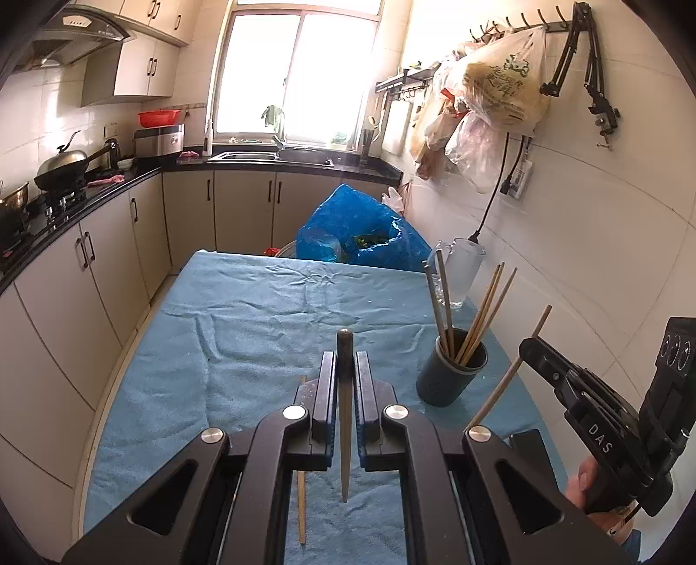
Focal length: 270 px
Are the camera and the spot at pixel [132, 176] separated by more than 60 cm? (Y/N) Y.
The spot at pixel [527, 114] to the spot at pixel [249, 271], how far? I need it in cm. 77.0 cm.
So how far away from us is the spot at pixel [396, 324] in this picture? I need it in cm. 52.3 cm.
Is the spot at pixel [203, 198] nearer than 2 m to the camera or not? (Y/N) Y.
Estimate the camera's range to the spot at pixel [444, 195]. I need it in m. 0.998 m.
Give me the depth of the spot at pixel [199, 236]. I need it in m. 1.504 m.
